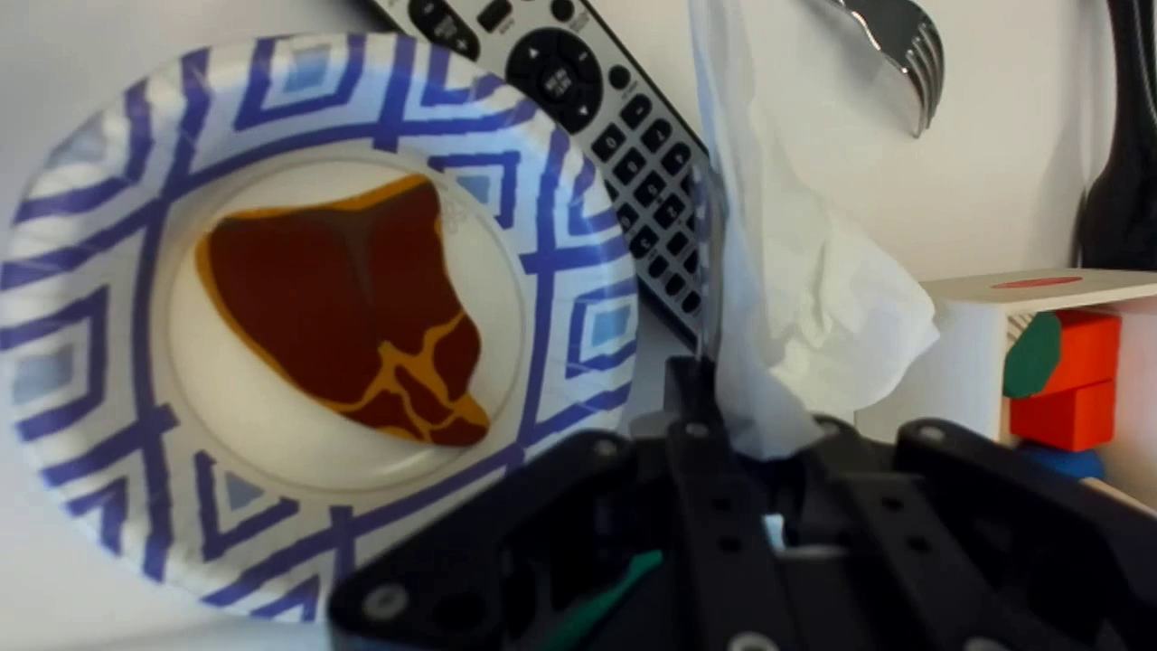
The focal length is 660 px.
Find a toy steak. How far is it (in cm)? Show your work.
Location: (343, 299)
Opposite edges: (318, 205), (365, 425)
Apparent span = √((365 − 318)² + (425 − 205)²) = 225 px
True span ≈ 6.6 cm
Distance from the camera = focal length × true span ÷ apparent span = 660 × 6.6 ÷ 225 = 19.4 cm
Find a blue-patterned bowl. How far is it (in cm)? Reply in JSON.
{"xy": [578, 343], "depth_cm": 20.8}
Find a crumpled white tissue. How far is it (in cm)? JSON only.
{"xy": [813, 317], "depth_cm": 15.3}
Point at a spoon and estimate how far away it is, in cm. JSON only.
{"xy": [710, 271], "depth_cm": 15.4}
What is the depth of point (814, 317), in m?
0.153
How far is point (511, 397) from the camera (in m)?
0.217
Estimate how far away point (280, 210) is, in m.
0.184
